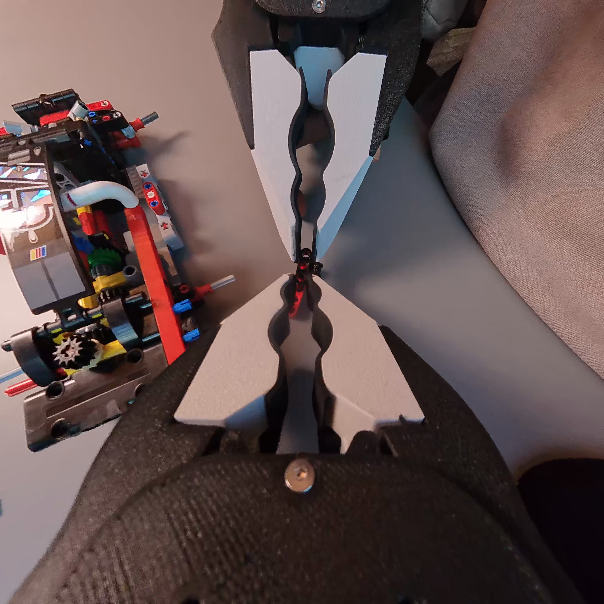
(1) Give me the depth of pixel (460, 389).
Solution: That's 154 mm.
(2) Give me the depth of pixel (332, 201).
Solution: That's 137 mm.
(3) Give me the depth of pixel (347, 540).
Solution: That's 42 mm.
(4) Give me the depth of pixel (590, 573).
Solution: That's 112 mm.
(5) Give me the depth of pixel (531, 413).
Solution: That's 151 mm.
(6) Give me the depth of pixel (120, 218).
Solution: That's 188 mm.
